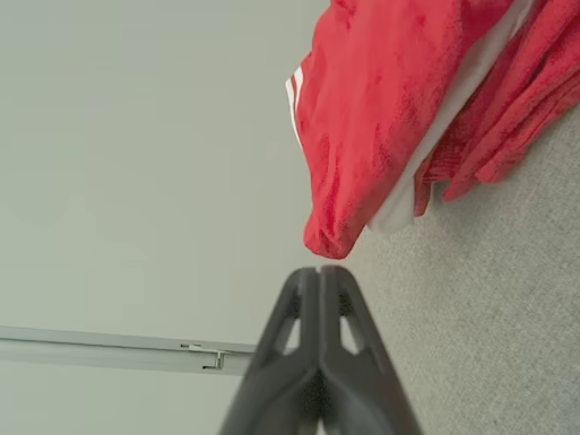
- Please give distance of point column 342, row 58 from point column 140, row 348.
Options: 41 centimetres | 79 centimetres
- 79 centimetres
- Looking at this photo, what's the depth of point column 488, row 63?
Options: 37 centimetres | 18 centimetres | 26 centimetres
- 18 centimetres
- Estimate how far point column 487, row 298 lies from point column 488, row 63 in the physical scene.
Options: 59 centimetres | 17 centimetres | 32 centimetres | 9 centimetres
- 9 centimetres
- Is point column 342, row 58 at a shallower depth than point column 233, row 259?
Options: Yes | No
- Yes
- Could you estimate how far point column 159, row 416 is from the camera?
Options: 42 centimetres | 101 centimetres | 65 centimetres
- 101 centimetres
